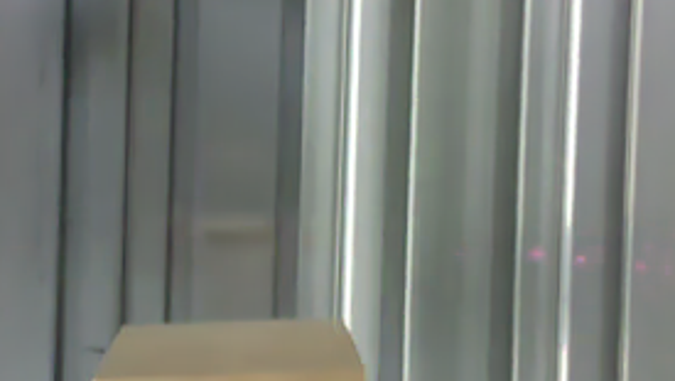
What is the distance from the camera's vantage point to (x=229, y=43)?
399mm

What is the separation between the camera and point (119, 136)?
39.8cm

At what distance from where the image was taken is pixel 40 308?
400 millimetres

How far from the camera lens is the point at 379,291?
41.0cm

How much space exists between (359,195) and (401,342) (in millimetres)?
56

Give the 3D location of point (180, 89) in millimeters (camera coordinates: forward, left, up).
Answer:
(399, 57, 37)

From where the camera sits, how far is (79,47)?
0.394 meters

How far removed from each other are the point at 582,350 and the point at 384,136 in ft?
0.349

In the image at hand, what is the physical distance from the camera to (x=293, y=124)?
40.3 centimetres

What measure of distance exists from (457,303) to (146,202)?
4.71 inches

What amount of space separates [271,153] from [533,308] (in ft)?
0.365

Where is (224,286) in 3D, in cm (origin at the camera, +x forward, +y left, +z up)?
(40.5, 4.1, -3.5)

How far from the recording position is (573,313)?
41.6 cm

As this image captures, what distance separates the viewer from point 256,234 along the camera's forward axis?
15.92 inches

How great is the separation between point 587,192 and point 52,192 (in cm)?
19.5

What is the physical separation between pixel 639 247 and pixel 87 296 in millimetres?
202

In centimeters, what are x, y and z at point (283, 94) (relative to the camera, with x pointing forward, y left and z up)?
(40.1, 2.0, 3.5)

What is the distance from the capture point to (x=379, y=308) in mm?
410
